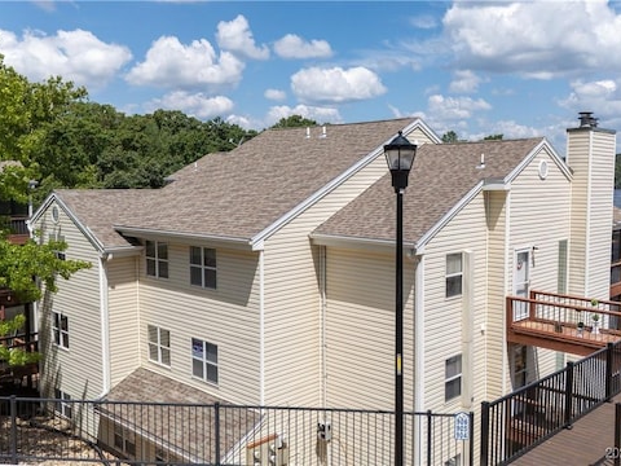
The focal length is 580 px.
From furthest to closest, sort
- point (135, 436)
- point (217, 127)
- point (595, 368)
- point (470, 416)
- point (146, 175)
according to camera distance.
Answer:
1. point (217, 127)
2. point (146, 175)
3. point (135, 436)
4. point (595, 368)
5. point (470, 416)

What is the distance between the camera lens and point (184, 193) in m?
18.6

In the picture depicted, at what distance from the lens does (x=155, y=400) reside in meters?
15.2

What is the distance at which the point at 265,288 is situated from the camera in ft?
43.9

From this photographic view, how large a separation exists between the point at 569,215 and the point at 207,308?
415 inches

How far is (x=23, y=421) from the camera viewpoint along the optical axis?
18.3m

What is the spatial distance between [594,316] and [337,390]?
21.4 feet

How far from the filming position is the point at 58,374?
19.1m

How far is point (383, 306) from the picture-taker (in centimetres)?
1315

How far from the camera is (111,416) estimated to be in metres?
15.0

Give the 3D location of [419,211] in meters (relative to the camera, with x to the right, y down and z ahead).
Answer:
(2.56, -0.50, 13.44)

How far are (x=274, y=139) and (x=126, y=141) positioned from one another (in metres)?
33.8

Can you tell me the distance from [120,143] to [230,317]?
129 feet

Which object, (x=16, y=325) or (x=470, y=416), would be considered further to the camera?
(x=16, y=325)

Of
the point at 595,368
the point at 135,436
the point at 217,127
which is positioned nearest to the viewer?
the point at 595,368

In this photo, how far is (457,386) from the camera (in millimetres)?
13813

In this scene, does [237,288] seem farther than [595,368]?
Yes

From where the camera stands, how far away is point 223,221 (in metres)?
14.7

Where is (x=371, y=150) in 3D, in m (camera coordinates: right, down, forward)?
(1.72, -2.29, 16.10)

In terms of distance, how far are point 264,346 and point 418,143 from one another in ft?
27.4

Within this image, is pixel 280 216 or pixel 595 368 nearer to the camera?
pixel 595 368

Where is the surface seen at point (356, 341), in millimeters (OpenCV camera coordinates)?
(1095, 2565, 13740)

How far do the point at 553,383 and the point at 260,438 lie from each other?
673 centimetres
